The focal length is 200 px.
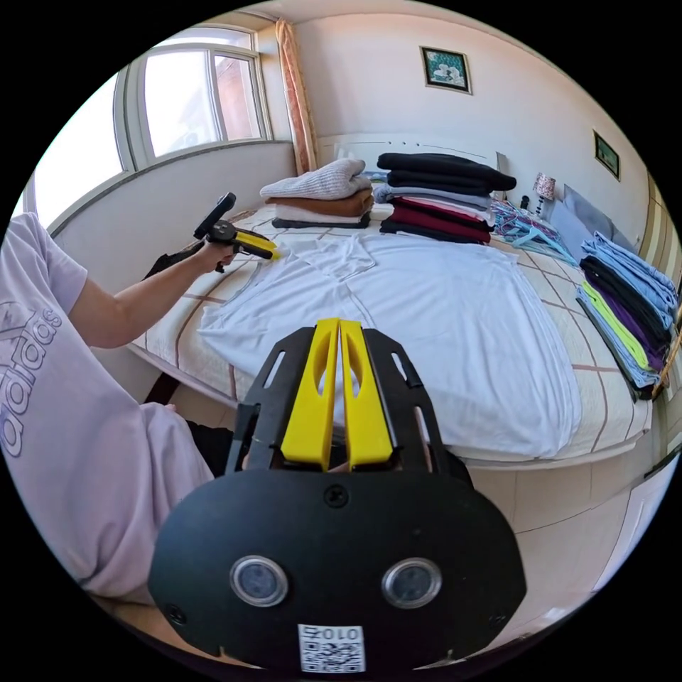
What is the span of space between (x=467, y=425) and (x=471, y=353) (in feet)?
0.371

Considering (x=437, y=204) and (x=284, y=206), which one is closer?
(x=437, y=204)

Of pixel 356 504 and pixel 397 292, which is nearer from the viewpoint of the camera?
pixel 356 504

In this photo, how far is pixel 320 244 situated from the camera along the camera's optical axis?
0.556 meters

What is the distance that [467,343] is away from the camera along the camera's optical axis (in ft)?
0.945

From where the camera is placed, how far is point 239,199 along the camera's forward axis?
3.492ft

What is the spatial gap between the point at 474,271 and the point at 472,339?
0.837 ft

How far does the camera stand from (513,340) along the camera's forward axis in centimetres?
28.3

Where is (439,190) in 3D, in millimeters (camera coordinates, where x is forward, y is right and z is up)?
(407, 281, 444)

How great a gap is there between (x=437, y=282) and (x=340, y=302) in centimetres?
22.2

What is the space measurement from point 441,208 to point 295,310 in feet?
1.747

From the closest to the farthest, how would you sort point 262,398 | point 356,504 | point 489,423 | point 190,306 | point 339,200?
point 356,504 → point 262,398 → point 489,423 → point 190,306 → point 339,200

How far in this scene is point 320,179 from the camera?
513 millimetres

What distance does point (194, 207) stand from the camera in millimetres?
800

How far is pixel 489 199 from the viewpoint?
14.13 inches

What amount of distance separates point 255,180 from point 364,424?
1.796 metres

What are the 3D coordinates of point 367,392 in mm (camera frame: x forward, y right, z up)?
(79, 12, -17)

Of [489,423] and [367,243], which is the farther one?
[367,243]

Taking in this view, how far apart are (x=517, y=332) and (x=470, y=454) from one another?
9.64 inches

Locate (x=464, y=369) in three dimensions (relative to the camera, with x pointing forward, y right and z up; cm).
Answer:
(26.4, 19.0, -3.0)

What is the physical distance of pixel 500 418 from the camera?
0.232 m

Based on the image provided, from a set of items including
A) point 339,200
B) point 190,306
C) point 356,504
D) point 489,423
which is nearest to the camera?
point 356,504

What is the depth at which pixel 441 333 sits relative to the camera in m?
0.302
